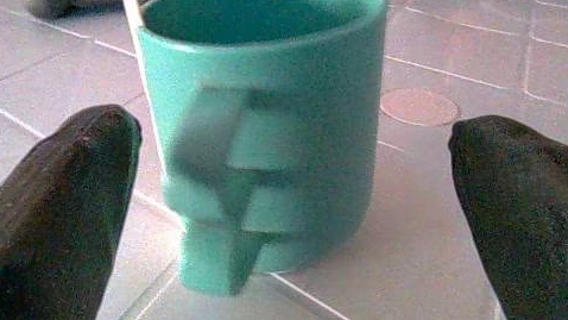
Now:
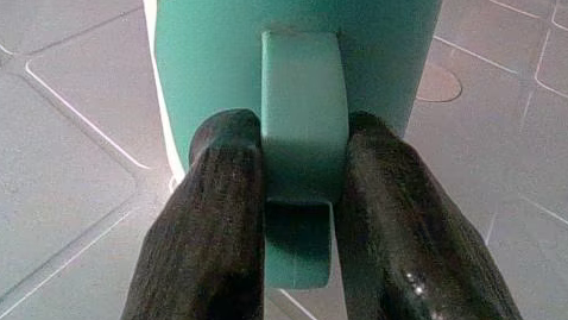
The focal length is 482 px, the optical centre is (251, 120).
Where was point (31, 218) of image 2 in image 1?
hidden
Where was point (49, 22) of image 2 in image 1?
[81, 108]
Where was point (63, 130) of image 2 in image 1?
hidden
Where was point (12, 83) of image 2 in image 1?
hidden
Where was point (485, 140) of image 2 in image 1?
hidden
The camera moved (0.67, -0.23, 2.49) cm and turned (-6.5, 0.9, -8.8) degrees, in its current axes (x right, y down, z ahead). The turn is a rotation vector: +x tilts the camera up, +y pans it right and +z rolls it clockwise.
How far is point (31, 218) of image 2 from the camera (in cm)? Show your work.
In image 1: hidden, so can't triangulate
Depth ≈ 15.0 cm
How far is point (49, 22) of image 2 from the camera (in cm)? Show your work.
In image 1: (81, 108)
Lens distortion: small
Corrected for the turn = (81, 108) rotated by (6.5, -0.9, 8.8) degrees = (78, 26)
Parallax in x = 78 - 49 = 29 px
Pixels from centre = 78 - 251 = -173 px
Depth = (focal length * move right - pixels from centre * move ahead) / parallax = (482 * 0.67 - (-173) * 2.49) / 29 = (322.94 - (-430.77)) / 29 = 753.71 / 29 = 26.0 cm
